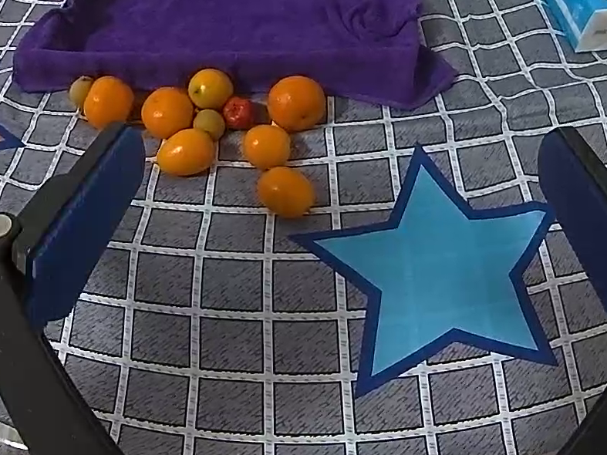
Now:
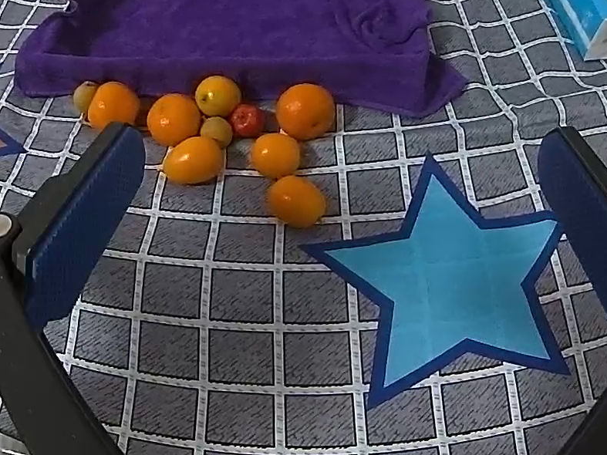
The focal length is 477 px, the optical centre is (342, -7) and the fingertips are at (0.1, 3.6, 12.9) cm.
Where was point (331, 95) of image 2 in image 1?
[321, 87]
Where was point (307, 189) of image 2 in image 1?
[297, 180]
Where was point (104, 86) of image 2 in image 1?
[99, 81]
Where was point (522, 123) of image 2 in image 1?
[511, 114]
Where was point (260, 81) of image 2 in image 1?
[251, 74]
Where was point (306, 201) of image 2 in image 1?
[295, 192]
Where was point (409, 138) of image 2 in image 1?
[398, 129]
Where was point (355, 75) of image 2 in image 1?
[346, 68]
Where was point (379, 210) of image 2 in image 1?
[368, 200]
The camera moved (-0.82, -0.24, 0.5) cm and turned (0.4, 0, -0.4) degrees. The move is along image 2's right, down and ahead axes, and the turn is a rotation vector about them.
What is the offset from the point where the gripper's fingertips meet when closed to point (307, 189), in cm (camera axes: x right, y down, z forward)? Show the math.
In image 1: (297, 180)
Lens distortion: too large to triangulate
Depth: about 27.6 cm
Right of the camera: about -2.1 cm
Down from the camera: about 12.1 cm
Offset = (right, down, depth) - fingertips = (-2.1, 12.1, 27.6) - (0.1, 3.6, 12.9) = (-2.2, 8.5, 14.7) cm
Between the fingers? no
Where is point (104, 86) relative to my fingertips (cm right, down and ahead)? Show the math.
In image 1: (99, 81)
Lens distortion: too large to triangulate
Depth: about 32.1 cm
Right of the camera: about -17.8 cm
Down from the camera: about 7.0 cm
Offset = (right, down, depth) - fingertips = (-17.8, 7.0, 32.1) - (0.1, 3.6, 12.9) = (-17.9, 3.4, 19.2) cm
Between the fingers? no
